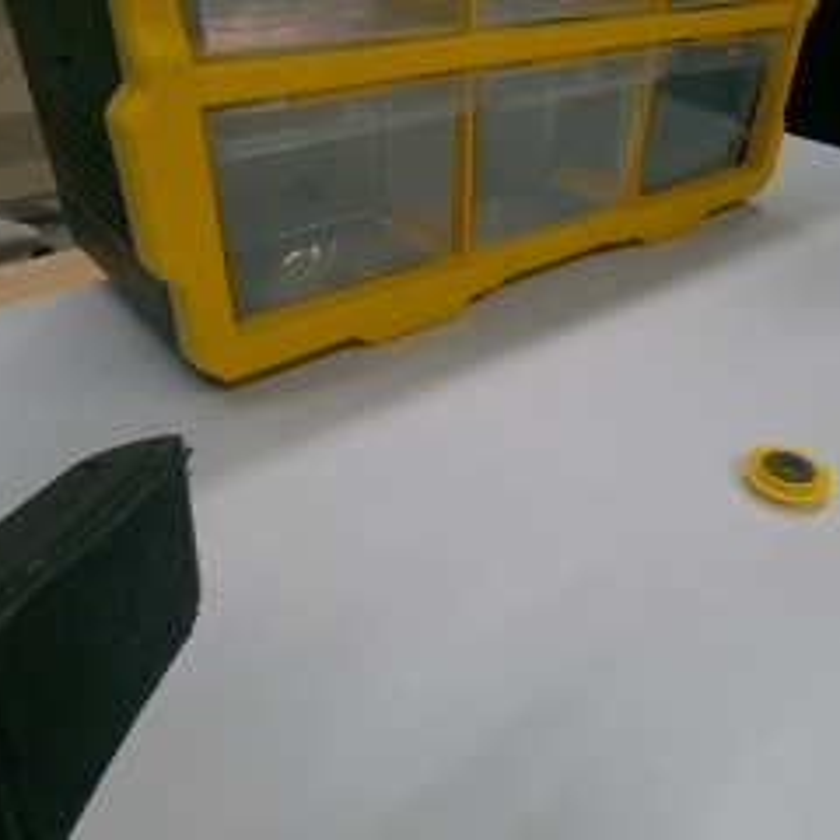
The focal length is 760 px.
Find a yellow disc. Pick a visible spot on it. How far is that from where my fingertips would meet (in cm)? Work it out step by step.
Where the fingertips would meet: pixel (528, 470), depth ≈ 11.4 cm
Yellow disc: pixel (789, 477), depth ≈ 26.3 cm
Ahead = object depth − fingertip depth = 26.3 − 11.4 = 14.9 cm
Right of the fingertips ≈ 10.3 cm
Down from the fingertips ≈ 1.2 cm
Distance = √(ahead² + right² + down²) = √(14.9² + 10.3² + 1.2²) = 18.2 cm
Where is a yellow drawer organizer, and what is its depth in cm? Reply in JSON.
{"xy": [334, 159], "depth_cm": 29.5}
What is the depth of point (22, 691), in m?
0.062
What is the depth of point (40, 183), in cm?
119.6
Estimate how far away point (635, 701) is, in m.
0.196
